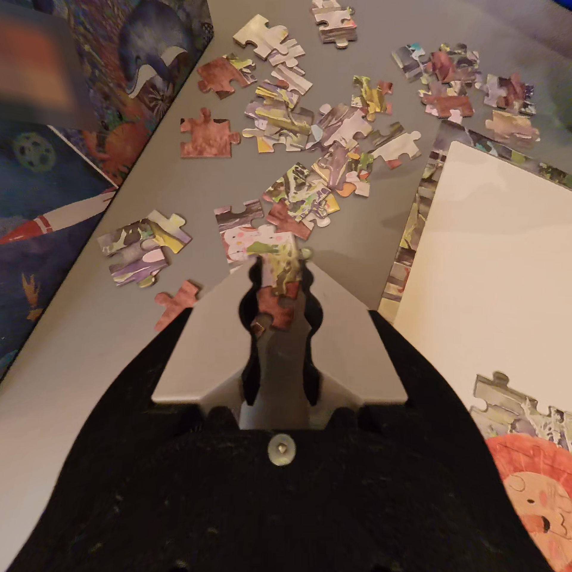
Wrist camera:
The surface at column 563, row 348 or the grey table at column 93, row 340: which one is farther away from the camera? the surface at column 563, row 348
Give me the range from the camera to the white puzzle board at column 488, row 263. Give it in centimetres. 17cm
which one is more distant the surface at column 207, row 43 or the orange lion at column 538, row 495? the surface at column 207, row 43
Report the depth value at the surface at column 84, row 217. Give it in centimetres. 14cm
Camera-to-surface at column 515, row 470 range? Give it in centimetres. 14cm
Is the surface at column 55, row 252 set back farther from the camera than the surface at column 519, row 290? no
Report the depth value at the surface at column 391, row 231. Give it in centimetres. 17cm
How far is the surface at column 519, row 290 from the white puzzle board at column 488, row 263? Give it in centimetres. 3cm
